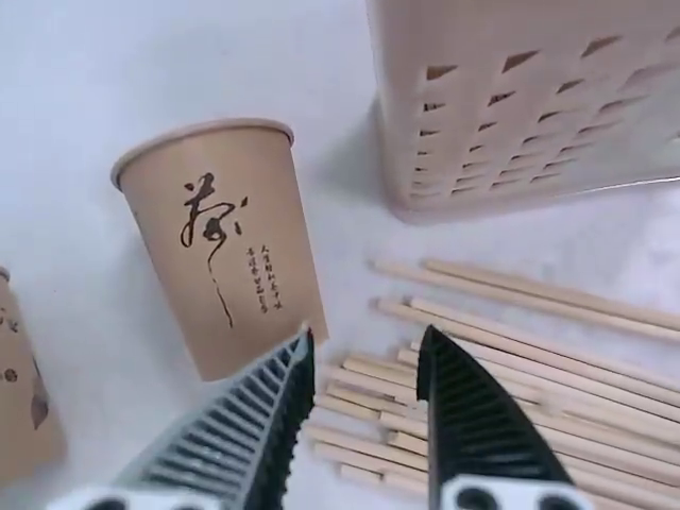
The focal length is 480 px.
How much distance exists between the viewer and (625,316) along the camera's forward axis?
0.674 ft

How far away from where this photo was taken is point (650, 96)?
12.2 cm

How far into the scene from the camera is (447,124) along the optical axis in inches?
4.88

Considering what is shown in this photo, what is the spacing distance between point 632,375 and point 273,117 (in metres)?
0.199

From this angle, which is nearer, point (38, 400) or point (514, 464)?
point (514, 464)

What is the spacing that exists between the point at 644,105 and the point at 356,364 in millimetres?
144

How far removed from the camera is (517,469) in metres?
0.082

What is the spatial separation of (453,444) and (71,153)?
0.796 ft

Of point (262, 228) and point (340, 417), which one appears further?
point (340, 417)

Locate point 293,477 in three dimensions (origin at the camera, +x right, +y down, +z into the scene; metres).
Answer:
(-0.019, 0.098, 0.214)

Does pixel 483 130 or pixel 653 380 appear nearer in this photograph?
pixel 483 130

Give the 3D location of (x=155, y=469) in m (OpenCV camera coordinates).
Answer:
(-0.031, 0.036, 0.081)

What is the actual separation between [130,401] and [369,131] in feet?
0.563

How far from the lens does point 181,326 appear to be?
17.7cm

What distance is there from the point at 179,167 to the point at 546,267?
0.159 m

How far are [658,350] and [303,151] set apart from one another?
180mm

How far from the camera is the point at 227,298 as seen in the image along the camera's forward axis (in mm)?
164

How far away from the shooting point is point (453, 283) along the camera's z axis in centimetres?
21.7

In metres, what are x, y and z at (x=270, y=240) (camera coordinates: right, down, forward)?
(-0.024, -0.005, 0.168)

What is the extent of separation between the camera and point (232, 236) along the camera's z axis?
163 millimetres

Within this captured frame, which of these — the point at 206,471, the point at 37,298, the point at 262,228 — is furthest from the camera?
the point at 37,298

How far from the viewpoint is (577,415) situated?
0.664 ft

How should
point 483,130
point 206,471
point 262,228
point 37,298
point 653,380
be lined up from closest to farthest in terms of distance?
point 206,471 < point 483,130 < point 262,228 < point 653,380 < point 37,298
